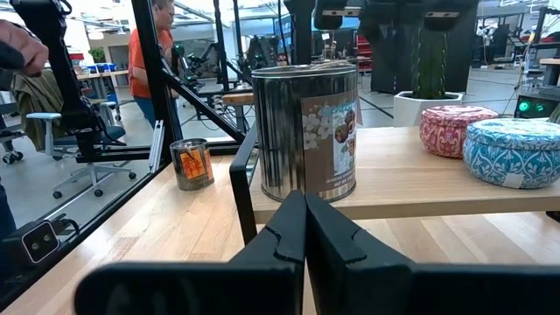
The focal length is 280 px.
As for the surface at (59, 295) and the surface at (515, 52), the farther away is the surface at (515, 52).
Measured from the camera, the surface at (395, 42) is 36 cm away.
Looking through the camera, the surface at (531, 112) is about 302 cm away.
